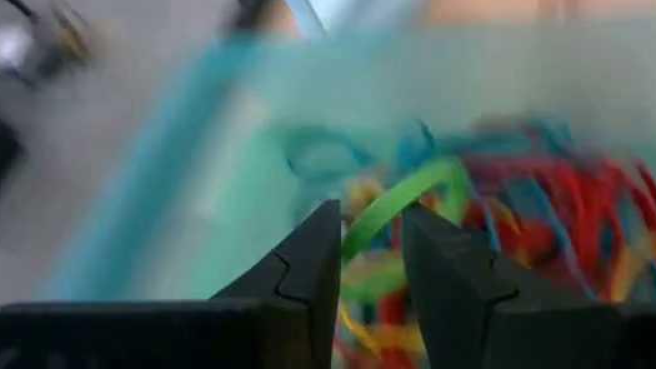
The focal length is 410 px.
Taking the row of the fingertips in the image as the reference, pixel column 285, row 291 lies below it.
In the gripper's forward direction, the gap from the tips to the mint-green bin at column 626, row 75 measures 10 cm.
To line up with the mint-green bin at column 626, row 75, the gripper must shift right.
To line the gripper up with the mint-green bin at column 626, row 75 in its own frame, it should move 13 cm to the right and 2 cm up.
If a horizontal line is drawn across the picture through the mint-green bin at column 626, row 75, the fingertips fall below it.
